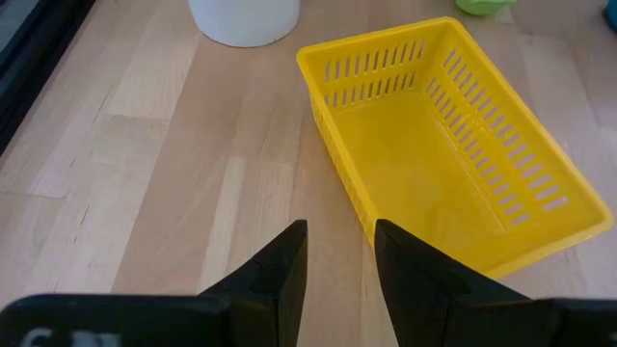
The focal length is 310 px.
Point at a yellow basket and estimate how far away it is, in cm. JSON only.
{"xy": [455, 168], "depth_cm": 22.0}
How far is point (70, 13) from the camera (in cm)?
25.5
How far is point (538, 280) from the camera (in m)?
0.19
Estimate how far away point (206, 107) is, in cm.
23.2
